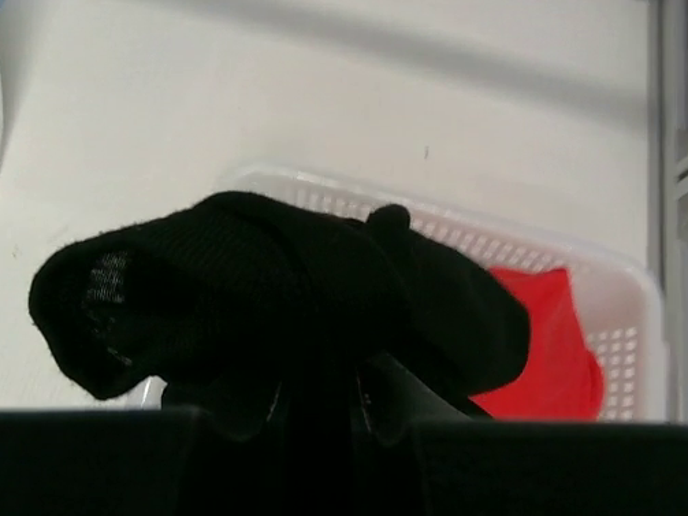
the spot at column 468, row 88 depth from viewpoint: 58.0 centimetres.
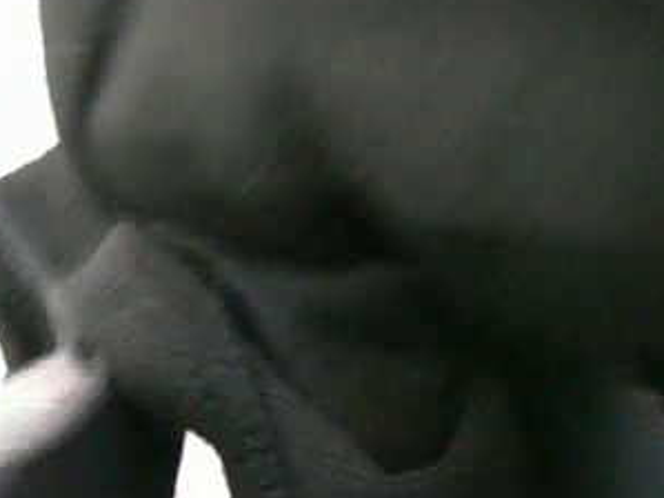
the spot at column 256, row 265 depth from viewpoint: 10.8 centimetres.
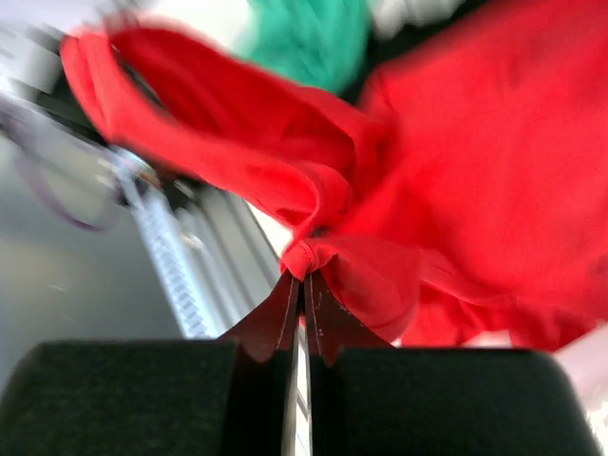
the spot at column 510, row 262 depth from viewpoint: 22.7 centimetres.
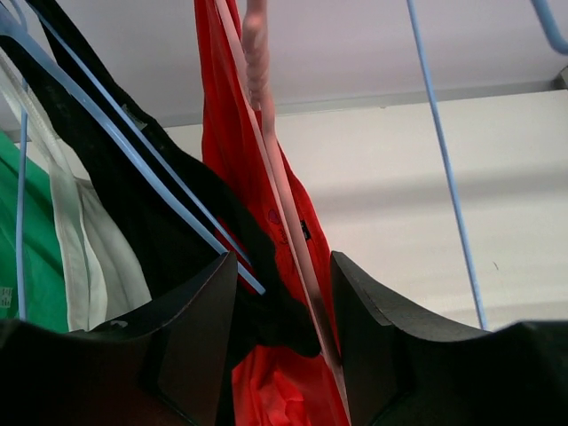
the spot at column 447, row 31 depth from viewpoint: 49.8 centimetres.
